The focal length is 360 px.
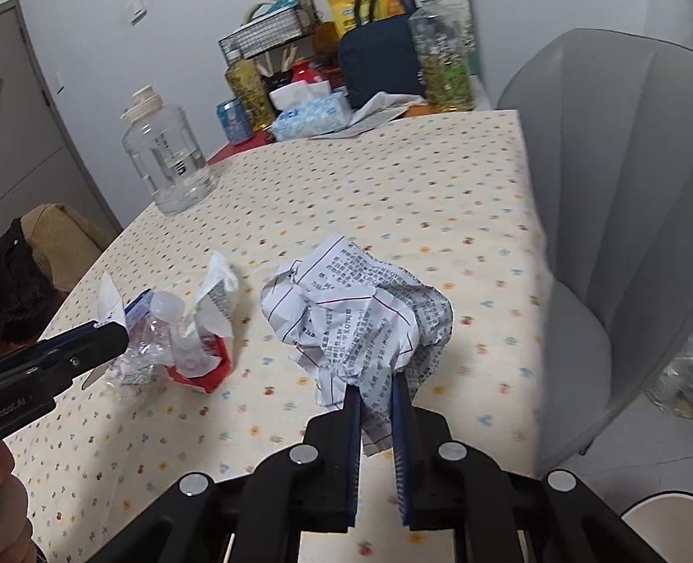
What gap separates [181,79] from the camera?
3.470ft

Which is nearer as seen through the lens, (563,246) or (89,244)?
(563,246)

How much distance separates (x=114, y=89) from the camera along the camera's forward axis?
1129 mm

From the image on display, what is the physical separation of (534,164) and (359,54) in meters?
0.392

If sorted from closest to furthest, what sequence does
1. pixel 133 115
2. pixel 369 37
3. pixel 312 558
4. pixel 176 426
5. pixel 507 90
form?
pixel 312 558 → pixel 176 426 → pixel 133 115 → pixel 507 90 → pixel 369 37

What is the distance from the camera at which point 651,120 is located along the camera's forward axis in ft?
1.036

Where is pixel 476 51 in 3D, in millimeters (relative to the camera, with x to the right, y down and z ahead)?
(331, -618, 765)

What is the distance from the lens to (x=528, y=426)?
16.9 centimetres

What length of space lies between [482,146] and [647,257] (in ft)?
0.908

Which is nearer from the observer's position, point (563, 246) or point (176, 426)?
point (176, 426)

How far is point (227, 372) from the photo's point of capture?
0.847 ft

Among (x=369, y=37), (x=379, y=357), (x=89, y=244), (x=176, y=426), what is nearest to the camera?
(x=379, y=357)

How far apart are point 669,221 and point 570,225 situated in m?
0.223

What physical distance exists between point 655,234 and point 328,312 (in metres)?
0.467

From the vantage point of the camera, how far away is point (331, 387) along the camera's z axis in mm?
122

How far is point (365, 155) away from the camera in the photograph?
1.614 ft

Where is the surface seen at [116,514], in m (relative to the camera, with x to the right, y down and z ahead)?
(-0.175, 0.169, 0.182)

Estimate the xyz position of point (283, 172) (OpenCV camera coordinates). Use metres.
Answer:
(-0.100, -0.169, 0.536)

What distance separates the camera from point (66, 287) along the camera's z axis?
613 millimetres

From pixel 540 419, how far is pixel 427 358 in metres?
0.109

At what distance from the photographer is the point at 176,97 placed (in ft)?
3.645

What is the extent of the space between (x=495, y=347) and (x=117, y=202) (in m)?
1.973

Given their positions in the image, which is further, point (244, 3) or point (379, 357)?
point (244, 3)
